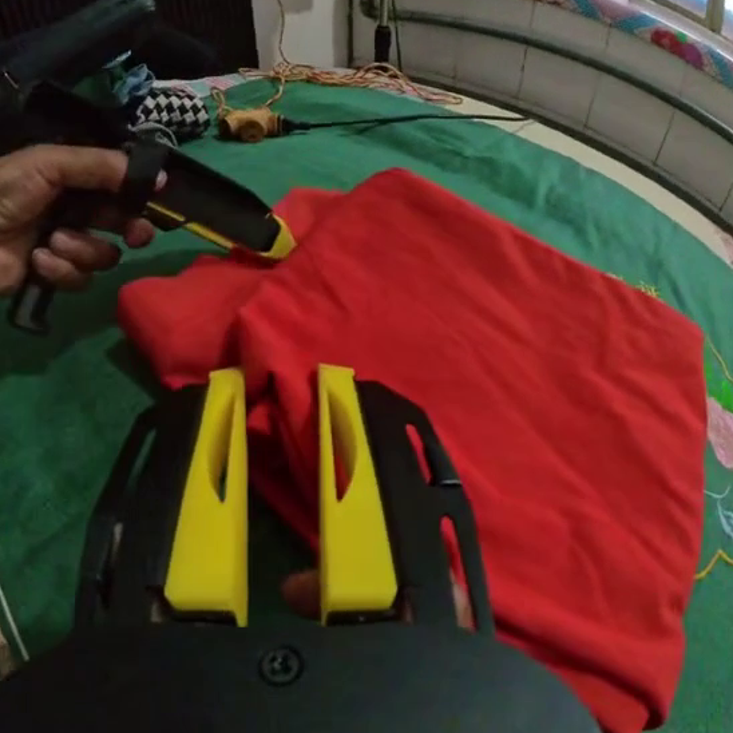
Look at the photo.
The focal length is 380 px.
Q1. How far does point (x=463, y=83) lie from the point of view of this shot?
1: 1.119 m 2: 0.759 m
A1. 1: 1.119 m

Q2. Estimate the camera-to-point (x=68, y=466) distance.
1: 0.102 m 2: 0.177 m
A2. 2: 0.177 m

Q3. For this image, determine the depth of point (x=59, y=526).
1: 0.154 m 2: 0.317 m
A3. 1: 0.154 m

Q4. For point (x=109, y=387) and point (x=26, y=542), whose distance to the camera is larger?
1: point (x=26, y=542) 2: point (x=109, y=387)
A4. 2: point (x=109, y=387)

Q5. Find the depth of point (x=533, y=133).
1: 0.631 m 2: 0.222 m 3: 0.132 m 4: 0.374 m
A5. 1: 0.631 m

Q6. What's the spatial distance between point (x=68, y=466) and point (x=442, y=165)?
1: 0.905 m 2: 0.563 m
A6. 2: 0.563 m

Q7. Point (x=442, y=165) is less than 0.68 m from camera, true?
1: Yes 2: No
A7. 1: Yes

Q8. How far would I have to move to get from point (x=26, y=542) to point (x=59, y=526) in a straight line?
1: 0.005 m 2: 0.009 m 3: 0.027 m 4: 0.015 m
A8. 3: 0.027 m

